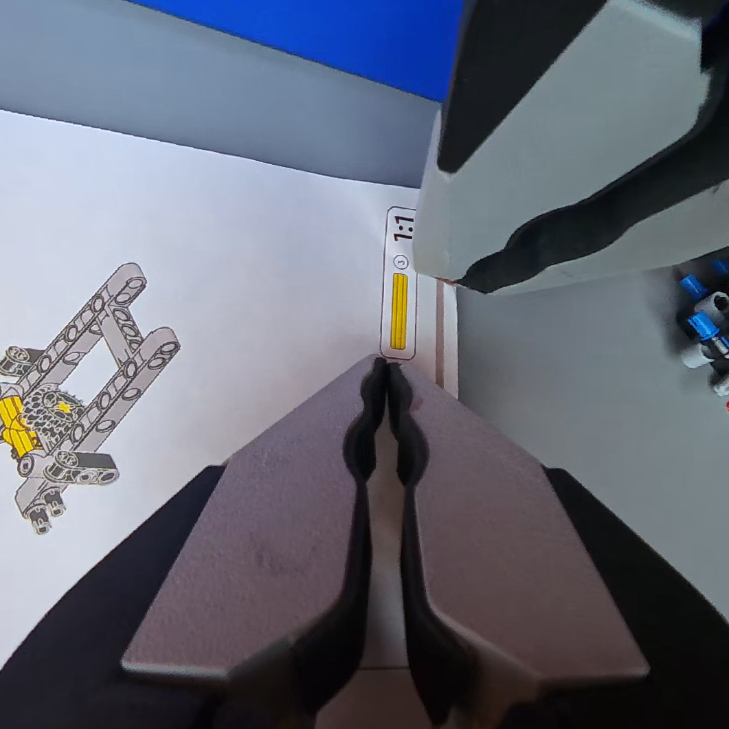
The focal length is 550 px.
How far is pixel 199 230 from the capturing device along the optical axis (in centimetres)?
15.8

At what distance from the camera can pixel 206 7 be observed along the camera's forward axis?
6.84 inches

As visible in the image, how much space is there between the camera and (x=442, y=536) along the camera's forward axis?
0.080m

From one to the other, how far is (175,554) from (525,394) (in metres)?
0.117

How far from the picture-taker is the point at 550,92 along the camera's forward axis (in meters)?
0.078

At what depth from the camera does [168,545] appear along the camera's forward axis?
0.080 meters

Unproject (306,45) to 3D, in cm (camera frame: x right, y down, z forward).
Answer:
(-1.7, -9.5, 17.9)

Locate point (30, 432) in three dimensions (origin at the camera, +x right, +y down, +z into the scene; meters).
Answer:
(-0.077, 0.017, 0.131)

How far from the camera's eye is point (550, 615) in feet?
0.219

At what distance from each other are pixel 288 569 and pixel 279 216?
0.114 meters

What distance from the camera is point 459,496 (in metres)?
0.087

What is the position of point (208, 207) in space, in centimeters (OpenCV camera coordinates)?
(-4.2, -4.2, 16.1)

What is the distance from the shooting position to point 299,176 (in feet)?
0.559

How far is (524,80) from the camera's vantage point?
7.6 centimetres
